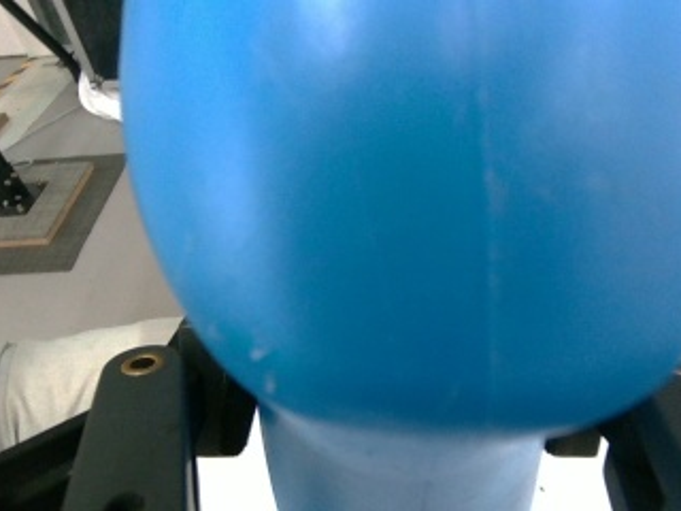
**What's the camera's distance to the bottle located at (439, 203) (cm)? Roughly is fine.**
4

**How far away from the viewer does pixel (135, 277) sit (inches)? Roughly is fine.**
49

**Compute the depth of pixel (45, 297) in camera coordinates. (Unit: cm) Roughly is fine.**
123

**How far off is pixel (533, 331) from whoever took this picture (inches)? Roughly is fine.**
2

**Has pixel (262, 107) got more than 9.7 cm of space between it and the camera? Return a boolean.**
false

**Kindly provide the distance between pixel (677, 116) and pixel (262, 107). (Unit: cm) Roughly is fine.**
4

